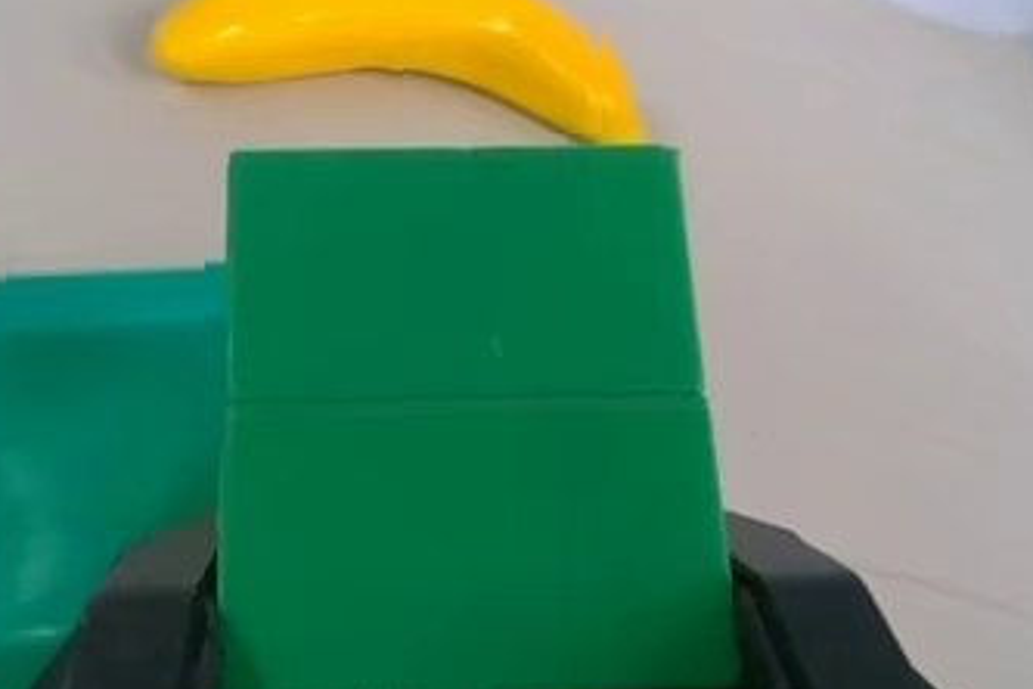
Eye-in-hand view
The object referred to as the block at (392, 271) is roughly 0.03 metres long.
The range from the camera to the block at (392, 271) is 0.09 metres.
